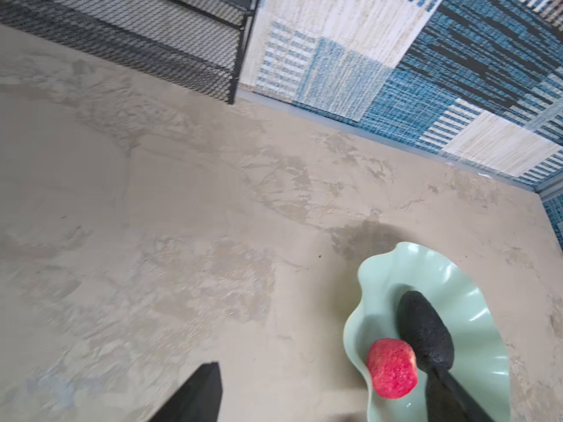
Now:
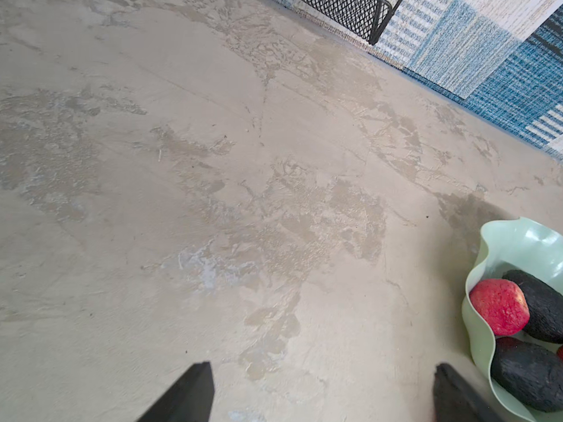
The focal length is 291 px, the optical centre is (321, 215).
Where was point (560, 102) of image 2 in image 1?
[442, 114]
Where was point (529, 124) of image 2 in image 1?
[421, 135]
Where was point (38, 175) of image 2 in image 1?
out of view
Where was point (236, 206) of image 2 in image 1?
[96, 303]
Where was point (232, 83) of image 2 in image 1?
[85, 163]
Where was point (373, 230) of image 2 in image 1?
[261, 287]
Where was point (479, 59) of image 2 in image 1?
[360, 86]
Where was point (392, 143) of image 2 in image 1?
[279, 187]
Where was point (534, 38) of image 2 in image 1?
[403, 64]
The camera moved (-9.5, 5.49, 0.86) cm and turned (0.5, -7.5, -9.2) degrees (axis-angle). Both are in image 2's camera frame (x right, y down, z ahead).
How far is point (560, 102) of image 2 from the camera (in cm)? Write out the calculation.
In image 1: (442, 114)
Lens distortion: small, but non-square pixels can throw off triangulation
Depth: about 50.3 cm
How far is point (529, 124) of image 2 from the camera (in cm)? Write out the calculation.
In image 1: (421, 135)
Lens distortion: small, but non-square pixels can throw off triangulation
Depth: about 54.9 cm
